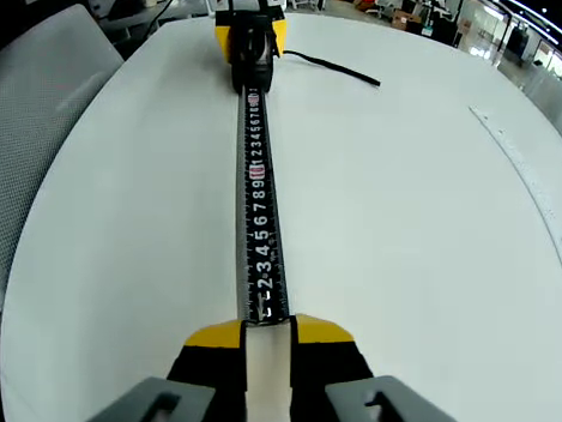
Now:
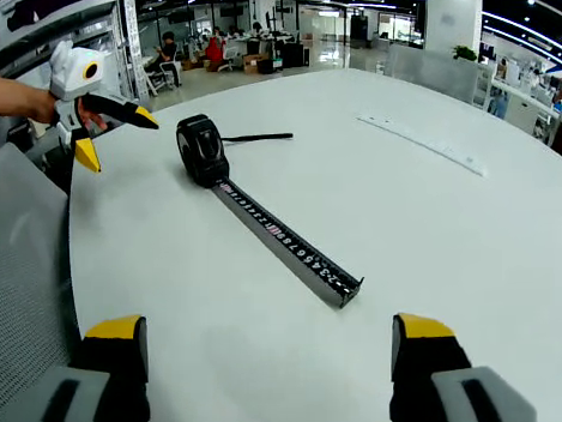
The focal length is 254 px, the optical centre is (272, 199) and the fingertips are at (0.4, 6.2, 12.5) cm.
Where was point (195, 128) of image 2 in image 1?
[245, 21]
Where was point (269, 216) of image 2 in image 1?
[266, 150]
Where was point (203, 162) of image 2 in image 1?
[240, 61]
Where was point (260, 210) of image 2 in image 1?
[264, 139]
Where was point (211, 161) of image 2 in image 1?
[251, 62]
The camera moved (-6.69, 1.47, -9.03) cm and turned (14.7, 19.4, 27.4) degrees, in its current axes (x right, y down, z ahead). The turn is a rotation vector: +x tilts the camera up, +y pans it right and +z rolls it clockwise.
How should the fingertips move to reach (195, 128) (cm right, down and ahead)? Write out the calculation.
Same point in image 1: (245, 21)
Lens distortion: too large to triangulate
Estimated depth: about 30.7 cm
Right of the camera: about -9.8 cm
Down from the camera: about -9.1 cm
From the fingertips = (right, down, depth) - fingertips = (-9.8, -9.1, 30.7) - (0.4, 6.2, 12.5) = (-10.2, -15.3, 18.2) cm
Is that point where the fingertips would close? no
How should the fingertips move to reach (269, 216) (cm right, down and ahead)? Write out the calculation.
Same point in image 1: (266, 150)
Lens distortion: small
Without the rotation = (266, 150) rotated by (-14.7, -19.4, -27.4) degrees = (171, 243)
Shift in x = 171 - 269 = -98 px
Pixels from centre = 171 - 272 = -101 px
Depth = (focal length * move right - pixels from centre * move ahead) / shift = (254 * (-6.69) - (-101) * (-9.03)) / (-98) = (-1699.26 - 912.03) / (-98) = -2611.29 / (-98) = 26.6 cm
Right of the camera = (x - centre x) * depth / focal length = (269 - 272) * 26.6 / 254 = -0.3 cm
Down from the camera = (y - centre y) * depth / focal length = (216 - 199) * 26.6 / 254 = 1.8 cm
From the fingertips = (right, down, depth) - fingertips = (-0.3, 1.8, 26.6) - (0.4, 6.2, 12.5) = (-0.7, -4.4, 14.1) cm
Is that point where the fingertips would close? no
